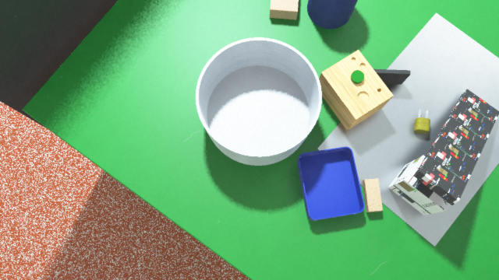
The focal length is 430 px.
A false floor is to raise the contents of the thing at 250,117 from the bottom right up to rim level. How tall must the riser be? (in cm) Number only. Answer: 9.4
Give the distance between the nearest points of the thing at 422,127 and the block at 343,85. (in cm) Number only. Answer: 6.0
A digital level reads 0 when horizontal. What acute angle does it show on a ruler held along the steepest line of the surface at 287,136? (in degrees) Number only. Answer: 0
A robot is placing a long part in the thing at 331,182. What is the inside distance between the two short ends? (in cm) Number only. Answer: 11.0
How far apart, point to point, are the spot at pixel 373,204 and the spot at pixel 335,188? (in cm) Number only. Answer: 6.9
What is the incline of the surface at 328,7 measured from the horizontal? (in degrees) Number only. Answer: 90
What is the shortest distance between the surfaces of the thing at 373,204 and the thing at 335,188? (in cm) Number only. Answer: 0.9
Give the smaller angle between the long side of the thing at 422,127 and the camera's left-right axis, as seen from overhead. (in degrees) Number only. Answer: 80
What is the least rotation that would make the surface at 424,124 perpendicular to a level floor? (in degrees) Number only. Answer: 89
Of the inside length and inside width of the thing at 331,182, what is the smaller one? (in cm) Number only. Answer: 9.1
